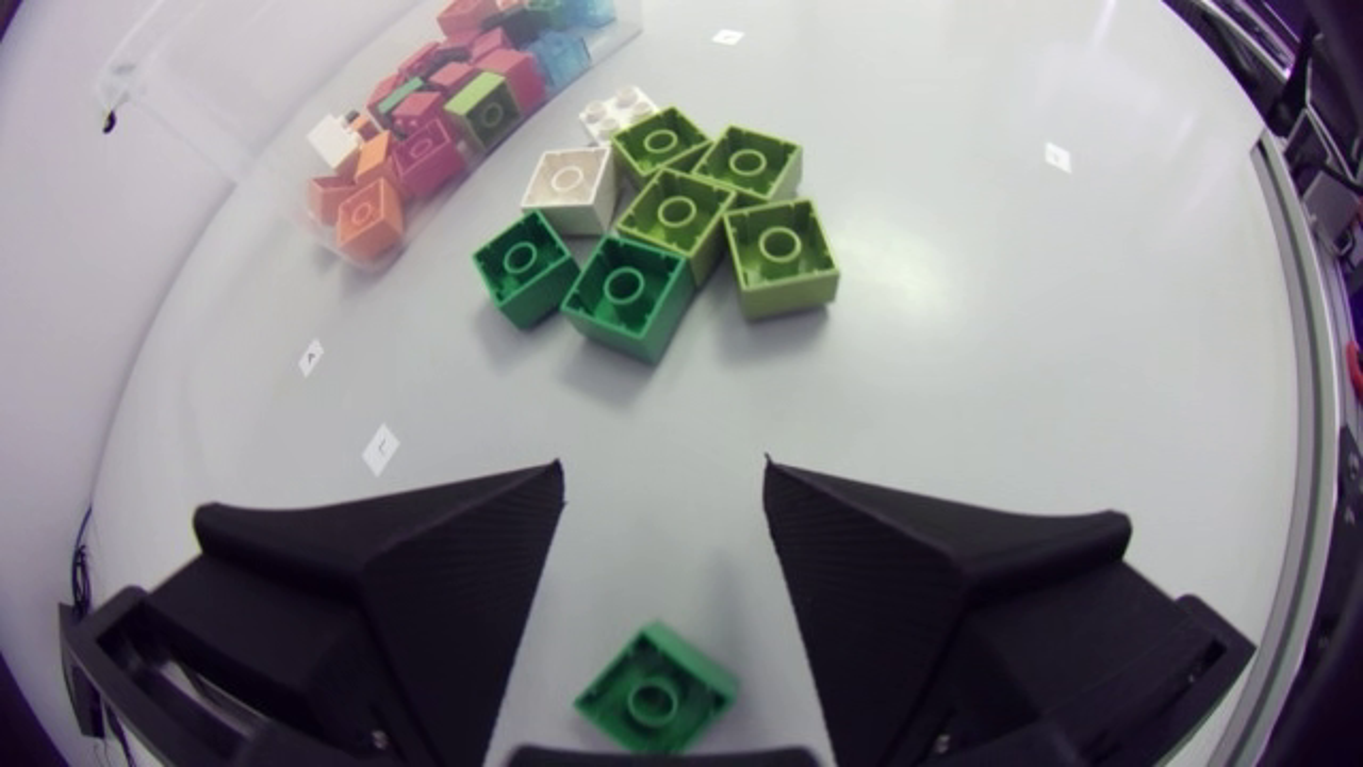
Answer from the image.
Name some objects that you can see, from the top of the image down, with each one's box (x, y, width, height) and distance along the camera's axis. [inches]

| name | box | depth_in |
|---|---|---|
| pink toy block | [469, 28, 44, 34] | 7.4 |
| pink toy block | [398, 43, 41, 38] | 6.5 |
| red toy block | [477, 49, 68, 66] | 8.3 |
| red toy block | [426, 62, 53, 34] | 7.2 |
| white toy block | [579, 85, 79, 60] | 7.7 |
| pink toy block | [392, 92, 55, 42] | 7.0 |
| dark green toy block | [611, 107, 98, 80] | 7.2 |
| white toy block | [307, 115, 55, 62] | 6.1 |
| pink toy block | [394, 119, 70, 79] | 7.9 |
| dark green toy block | [692, 126, 111, 81] | 6.5 |
| white toy block | [522, 147, 96, 89] | 7.0 |
| dark green toy block | [618, 168, 119, 117] | 6.7 |
| red toy block | [309, 177, 49, 49] | 6.5 |
| red toy block | [336, 179, 69, 85] | 7.6 |
| dark green toy block | [724, 200, 115, 120] | 5.8 |
| dark green toy block | [475, 211, 104, 117] | 6.6 |
| dark green toy block | [560, 236, 134, 126] | 6.0 |
| dark green toy block | [575, 622, 164, 132] | 4.1 |

